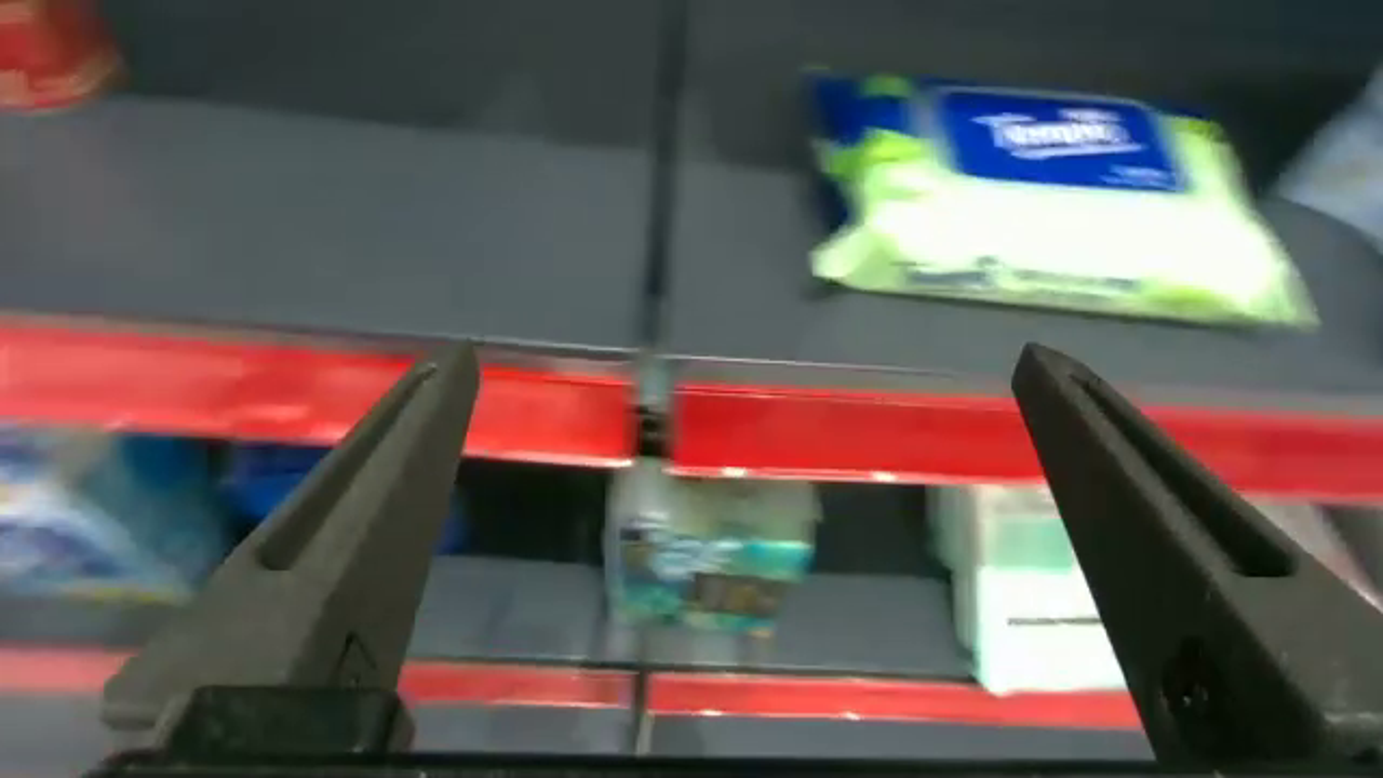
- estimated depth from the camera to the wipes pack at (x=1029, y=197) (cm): 28.0
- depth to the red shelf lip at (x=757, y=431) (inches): 10.8
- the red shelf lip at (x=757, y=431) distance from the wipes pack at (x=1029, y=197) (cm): 14.3
